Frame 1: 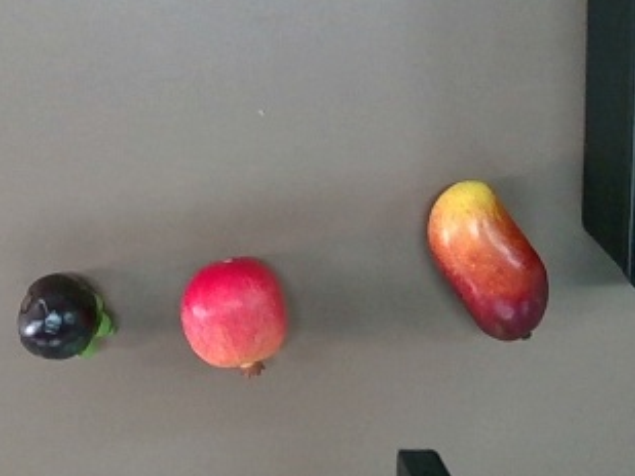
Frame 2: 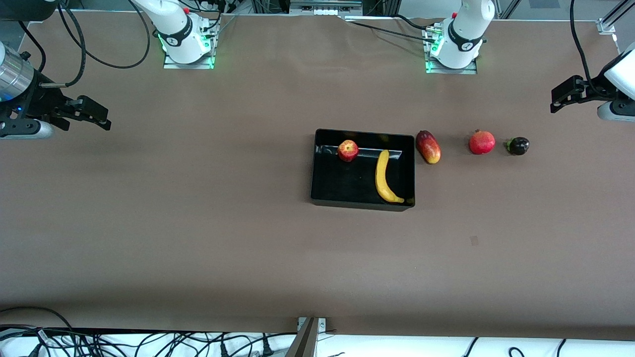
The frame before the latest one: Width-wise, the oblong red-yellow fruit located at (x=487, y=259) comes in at 60 millimetres.
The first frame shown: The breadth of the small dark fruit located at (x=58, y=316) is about 66 millimetres.
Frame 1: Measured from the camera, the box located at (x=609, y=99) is 527 millimetres away.
